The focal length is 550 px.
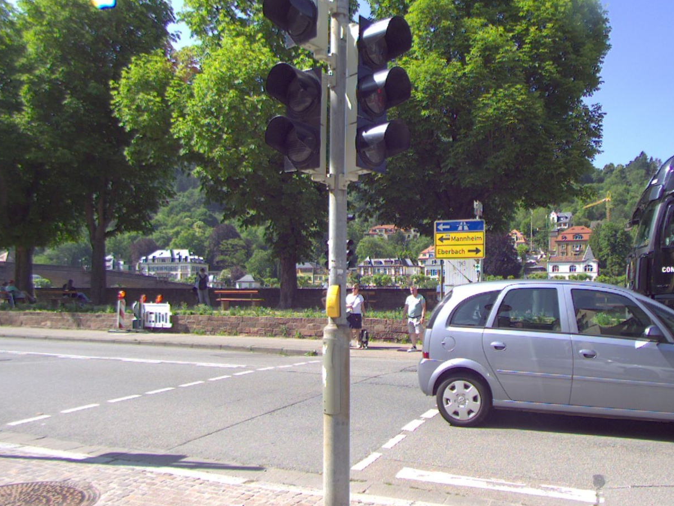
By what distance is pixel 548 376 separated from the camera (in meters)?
5.62

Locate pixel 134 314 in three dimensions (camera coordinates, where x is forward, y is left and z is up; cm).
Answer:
(2116, 753, -225)

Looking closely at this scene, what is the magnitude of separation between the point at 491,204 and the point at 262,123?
24111 mm

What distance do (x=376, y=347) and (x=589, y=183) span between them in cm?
1479

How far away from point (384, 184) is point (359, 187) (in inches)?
75.4

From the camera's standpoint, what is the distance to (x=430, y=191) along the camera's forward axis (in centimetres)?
2219

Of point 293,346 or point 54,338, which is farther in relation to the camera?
point 54,338

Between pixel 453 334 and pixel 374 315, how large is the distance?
967 millimetres

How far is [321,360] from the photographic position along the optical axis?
11.9 meters

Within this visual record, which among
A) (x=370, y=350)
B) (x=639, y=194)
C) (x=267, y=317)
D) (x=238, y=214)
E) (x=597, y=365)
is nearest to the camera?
(x=597, y=365)

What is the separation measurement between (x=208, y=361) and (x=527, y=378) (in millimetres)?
7462

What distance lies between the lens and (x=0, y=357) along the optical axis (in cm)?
1238

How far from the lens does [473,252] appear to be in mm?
16071

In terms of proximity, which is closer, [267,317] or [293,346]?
[293,346]

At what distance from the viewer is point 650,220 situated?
29.5 feet

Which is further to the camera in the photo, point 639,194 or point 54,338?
point 54,338

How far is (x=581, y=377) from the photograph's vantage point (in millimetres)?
5514

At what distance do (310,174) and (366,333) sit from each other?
11.4 ft

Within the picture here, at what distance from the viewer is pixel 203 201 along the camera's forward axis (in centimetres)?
2349

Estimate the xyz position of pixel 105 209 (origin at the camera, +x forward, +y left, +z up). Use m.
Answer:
(29.76, 11.96, 2.14)

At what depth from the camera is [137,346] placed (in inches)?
588

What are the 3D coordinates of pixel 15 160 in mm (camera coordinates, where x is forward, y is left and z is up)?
(29060, 15937, 4360)

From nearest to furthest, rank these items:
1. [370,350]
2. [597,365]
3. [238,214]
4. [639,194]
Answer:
1. [597,365]
2. [370,350]
3. [639,194]
4. [238,214]
